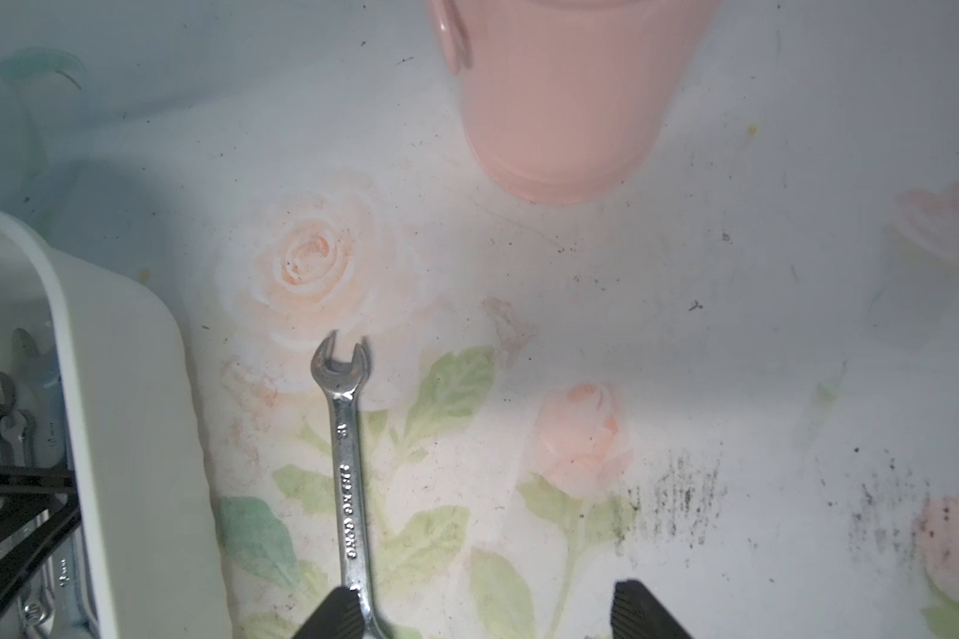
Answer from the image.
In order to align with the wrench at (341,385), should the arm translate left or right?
That's left.
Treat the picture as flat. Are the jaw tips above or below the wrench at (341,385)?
The jaw tips appear below the wrench at (341,385) in the picture.
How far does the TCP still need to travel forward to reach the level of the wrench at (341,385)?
Close to 4.0 inches.
